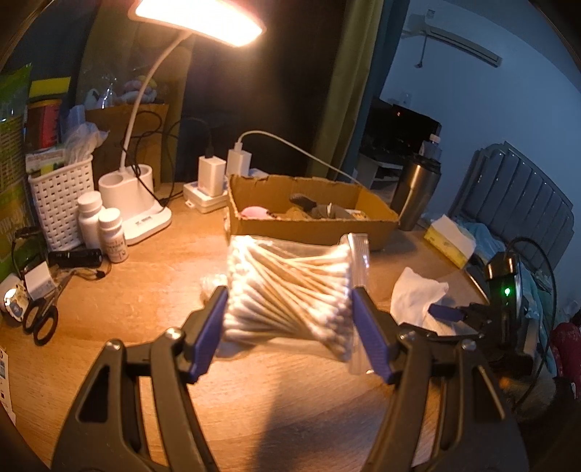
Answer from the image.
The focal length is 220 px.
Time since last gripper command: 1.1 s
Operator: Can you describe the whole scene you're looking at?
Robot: My gripper is over a wooden tabletop, with a clear plastic package of pale contents between its dark fingers. A lit desk lamp, white bottles, a basket and scissors are on the left, and an open box stands at the back. On the right there is a black device beside some crumpled white material, with a bluish wall and an air conditioner in the background.
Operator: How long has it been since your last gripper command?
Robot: It has been 1.1 s since my last gripper command.
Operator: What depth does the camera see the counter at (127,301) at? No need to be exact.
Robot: 0.18m
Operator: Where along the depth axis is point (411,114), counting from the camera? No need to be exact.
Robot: 1.44m
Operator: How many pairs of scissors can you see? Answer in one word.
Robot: One
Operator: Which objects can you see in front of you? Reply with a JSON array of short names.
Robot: ["desk lamp", "white bottles", "scissors", "white perforated basket", "open box", "dark tumbler", "clear plastic package", "black gripper fingers", "white cables and plugs", "wall air conditioner", "curtain"]
